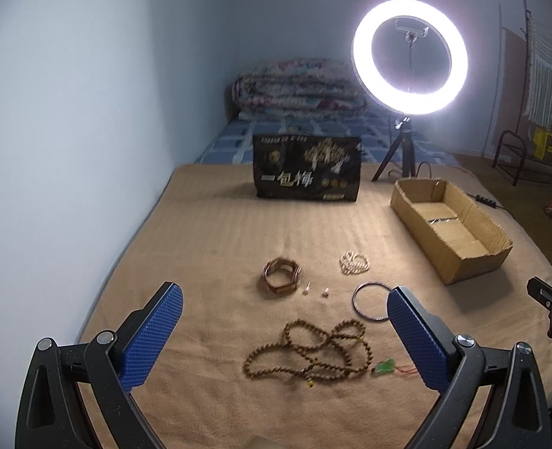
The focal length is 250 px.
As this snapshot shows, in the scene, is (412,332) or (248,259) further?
(248,259)

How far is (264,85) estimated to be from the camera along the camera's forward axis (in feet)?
3.564

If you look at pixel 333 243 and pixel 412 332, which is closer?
pixel 412 332

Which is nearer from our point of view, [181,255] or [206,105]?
[181,255]

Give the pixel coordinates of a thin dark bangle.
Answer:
[371, 301]

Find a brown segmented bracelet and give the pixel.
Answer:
(281, 276)

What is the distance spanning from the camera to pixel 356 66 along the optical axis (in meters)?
0.415

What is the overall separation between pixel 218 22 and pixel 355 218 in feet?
3.571

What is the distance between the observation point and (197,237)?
0.461 metres

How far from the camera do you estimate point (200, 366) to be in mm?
265

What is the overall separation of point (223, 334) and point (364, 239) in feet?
0.970

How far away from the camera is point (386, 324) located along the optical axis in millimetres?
297

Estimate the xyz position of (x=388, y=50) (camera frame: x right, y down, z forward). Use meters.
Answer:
(0.232, -0.358, 0.380)

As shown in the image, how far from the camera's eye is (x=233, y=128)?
1.116 m

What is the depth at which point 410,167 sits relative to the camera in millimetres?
554

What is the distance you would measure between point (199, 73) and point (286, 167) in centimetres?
58.8

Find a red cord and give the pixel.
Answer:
(407, 372)

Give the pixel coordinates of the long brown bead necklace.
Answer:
[309,350]

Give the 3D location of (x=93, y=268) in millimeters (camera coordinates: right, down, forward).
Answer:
(-323, 81, 345)

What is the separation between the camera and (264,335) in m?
0.302

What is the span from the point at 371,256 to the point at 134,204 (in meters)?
0.494
